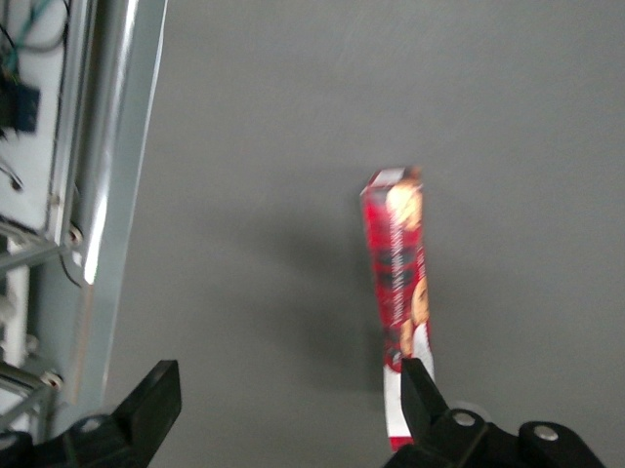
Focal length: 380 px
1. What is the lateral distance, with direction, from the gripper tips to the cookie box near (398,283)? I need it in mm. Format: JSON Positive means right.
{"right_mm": 81}
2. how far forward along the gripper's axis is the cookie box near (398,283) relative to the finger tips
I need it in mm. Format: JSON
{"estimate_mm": 145}
